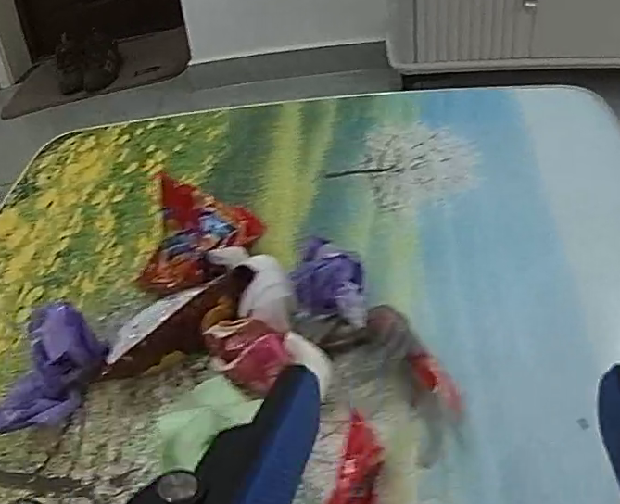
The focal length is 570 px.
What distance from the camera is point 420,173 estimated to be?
42.9cm

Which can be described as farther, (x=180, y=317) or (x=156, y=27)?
(x=156, y=27)

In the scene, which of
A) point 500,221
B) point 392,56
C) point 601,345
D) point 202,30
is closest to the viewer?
point 601,345

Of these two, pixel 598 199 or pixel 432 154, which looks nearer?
pixel 598 199

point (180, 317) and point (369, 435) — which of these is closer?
point (369, 435)

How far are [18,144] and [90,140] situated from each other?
1371mm

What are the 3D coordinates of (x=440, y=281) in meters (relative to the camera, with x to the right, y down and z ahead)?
(0.080, 0.018, 0.345)

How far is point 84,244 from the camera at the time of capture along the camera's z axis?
0.44 meters

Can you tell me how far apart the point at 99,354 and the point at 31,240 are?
0.596ft

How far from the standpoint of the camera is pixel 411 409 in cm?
28.2

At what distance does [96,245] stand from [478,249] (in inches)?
11.39

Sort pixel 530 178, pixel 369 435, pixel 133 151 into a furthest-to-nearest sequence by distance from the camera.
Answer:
pixel 133 151 > pixel 530 178 > pixel 369 435

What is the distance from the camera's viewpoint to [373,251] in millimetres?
374

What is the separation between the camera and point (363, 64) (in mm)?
1613

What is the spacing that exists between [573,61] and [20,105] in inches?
74.99

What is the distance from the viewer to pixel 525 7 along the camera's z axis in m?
1.18

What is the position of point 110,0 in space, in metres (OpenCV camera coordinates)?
(-0.881, -0.997, 2.105)

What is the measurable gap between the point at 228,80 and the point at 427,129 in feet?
4.37

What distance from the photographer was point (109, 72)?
186.8 cm

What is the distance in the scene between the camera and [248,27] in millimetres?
1583

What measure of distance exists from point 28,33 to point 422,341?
2.51 meters

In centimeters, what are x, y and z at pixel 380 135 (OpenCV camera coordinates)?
(5.8, -9.9, 47.6)

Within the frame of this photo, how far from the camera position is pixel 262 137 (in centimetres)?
50.5
